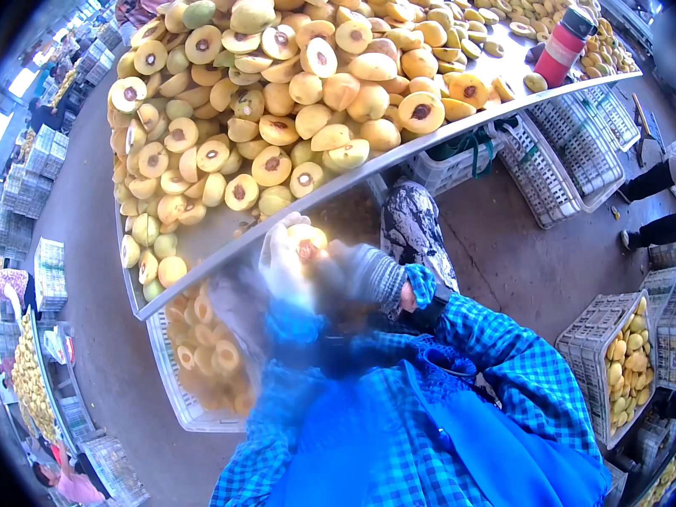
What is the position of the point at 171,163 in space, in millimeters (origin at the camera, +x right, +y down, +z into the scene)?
(-353, -189, 442)

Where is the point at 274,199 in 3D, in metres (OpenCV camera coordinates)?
(-0.111, -0.095, 0.441)

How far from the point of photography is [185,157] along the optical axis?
424 mm

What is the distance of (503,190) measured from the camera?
0.82 m

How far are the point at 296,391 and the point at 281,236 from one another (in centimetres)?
19.5

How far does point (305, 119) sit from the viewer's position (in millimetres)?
390

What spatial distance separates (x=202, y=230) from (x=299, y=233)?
0.30 meters

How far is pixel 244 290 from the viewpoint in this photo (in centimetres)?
43.6

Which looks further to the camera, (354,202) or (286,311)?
(354,202)

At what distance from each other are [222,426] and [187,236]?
0.58m

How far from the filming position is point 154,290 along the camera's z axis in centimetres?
47.8

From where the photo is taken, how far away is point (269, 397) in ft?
0.97

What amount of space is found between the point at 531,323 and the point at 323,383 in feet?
2.77

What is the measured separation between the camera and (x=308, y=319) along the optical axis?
328 millimetres

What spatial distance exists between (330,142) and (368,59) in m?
0.16

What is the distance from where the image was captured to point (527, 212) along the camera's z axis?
2.590ft

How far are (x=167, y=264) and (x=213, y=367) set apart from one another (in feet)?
1.09

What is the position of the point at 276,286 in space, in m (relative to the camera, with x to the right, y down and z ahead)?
(-0.076, 0.041, 0.316)

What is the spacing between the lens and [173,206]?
0.46m

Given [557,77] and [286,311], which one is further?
[557,77]
